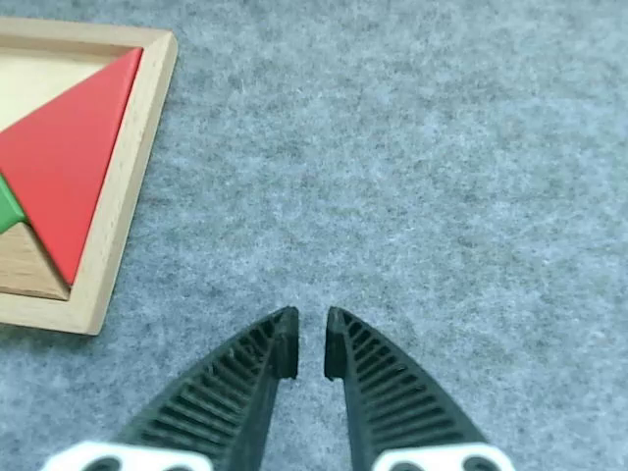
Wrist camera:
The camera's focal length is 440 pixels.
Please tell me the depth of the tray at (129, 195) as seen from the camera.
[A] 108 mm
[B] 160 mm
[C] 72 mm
B
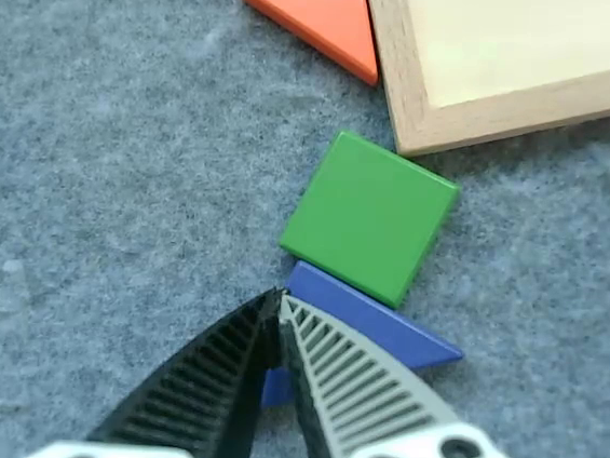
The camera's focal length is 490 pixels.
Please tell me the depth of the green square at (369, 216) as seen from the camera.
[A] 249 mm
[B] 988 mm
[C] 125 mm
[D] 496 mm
C
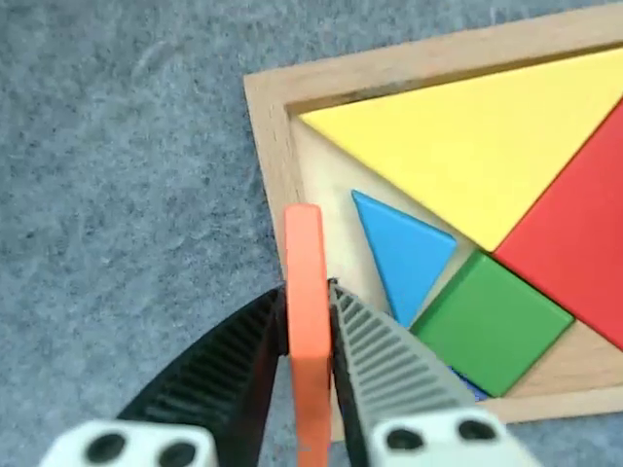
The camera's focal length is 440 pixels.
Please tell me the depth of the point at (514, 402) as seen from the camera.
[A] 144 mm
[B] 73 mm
A
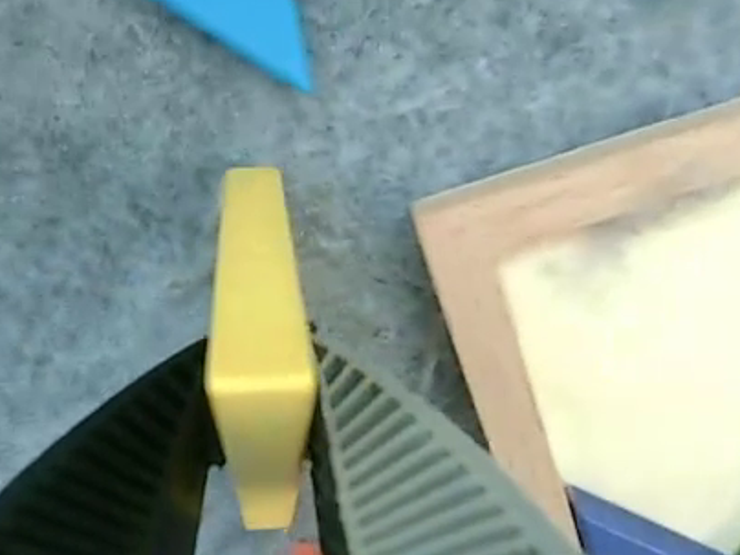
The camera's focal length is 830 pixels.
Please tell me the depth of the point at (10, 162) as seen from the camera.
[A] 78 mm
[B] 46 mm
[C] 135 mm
C
